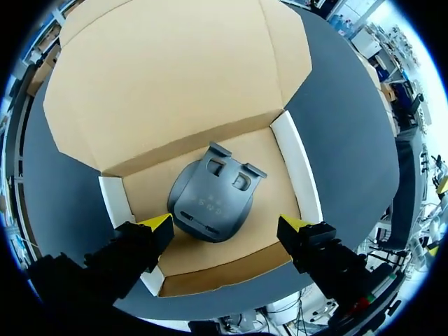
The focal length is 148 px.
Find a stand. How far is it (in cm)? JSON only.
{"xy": [210, 199], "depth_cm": 12.9}
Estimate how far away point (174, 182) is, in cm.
14.6
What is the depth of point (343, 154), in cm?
17.4
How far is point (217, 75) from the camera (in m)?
0.096
